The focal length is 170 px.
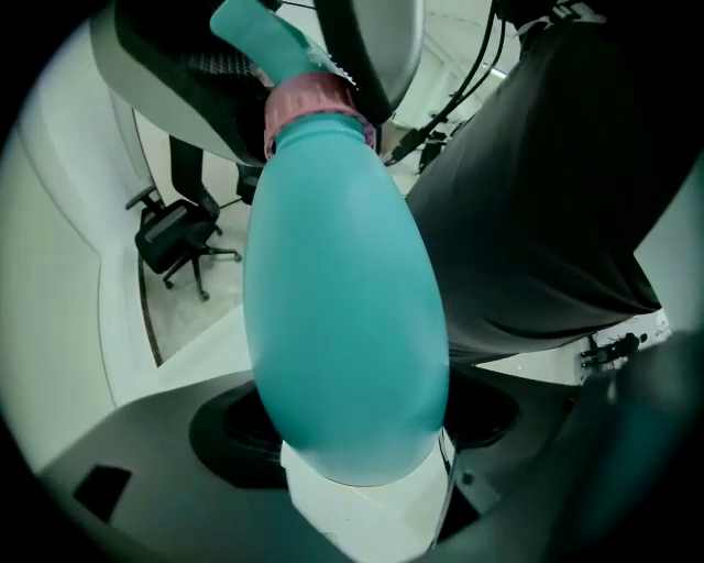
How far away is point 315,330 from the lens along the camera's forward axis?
0.163 ft

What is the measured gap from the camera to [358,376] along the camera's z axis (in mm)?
48

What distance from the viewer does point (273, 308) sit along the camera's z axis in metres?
0.053

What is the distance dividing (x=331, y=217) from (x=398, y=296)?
3.5 centimetres

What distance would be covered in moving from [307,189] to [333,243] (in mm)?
24

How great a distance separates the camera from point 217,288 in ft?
3.401

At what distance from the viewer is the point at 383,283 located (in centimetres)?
5.5

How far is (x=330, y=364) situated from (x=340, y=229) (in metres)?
0.043

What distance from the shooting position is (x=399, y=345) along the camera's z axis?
54 millimetres

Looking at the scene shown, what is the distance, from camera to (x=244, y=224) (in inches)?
53.47

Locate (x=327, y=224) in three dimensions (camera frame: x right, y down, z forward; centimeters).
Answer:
(-0.9, -1.9, 5.2)

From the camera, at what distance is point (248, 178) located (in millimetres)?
777

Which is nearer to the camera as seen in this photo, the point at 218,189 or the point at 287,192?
the point at 287,192

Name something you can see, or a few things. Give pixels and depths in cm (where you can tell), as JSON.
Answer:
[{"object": "ribbed pink collar", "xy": [310, 101]}, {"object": "spray bottle", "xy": [341, 320], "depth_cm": 5.1}]

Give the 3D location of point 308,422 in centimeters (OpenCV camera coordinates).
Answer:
(-1.7, 5.0, 4.8)

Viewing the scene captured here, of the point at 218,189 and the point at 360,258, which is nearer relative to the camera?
the point at 360,258

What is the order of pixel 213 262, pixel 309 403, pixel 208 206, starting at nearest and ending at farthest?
pixel 309 403, pixel 208 206, pixel 213 262
